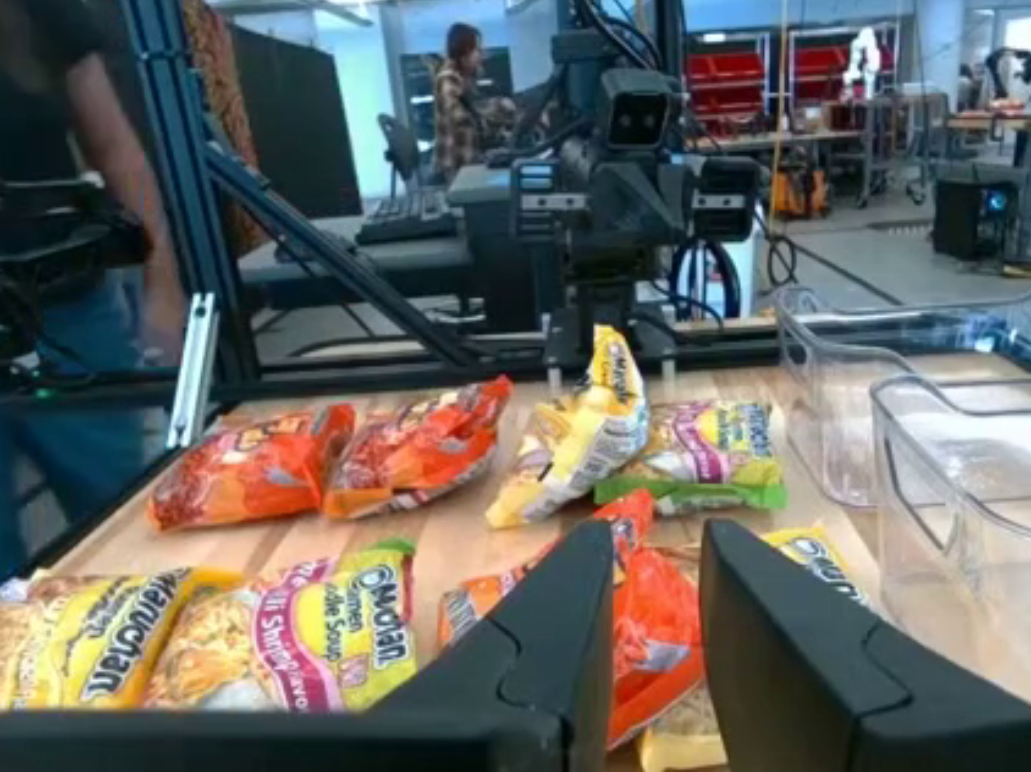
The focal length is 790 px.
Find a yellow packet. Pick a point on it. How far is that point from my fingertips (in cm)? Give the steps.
Where the fingertips would meet: at (662, 553), depth ~ 10.9 cm
Yellow packet: at (587, 436), depth ~ 47.8 cm
Forward = object depth - fingertip depth = 47.8 - 10.9 = 36.9 cm
Right of the fingertips ~ -1.0 cm
Down from the fingertips ~ -0.8 cm
Straight-line distance = sqrt(forward**2 + right**2 + down**2) = sqrt(36.9**2 + (-1.0)**2 + (-0.8)**2) = 36.9 cm
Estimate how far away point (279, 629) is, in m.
0.319
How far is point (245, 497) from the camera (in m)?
0.505
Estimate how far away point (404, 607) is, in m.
0.339
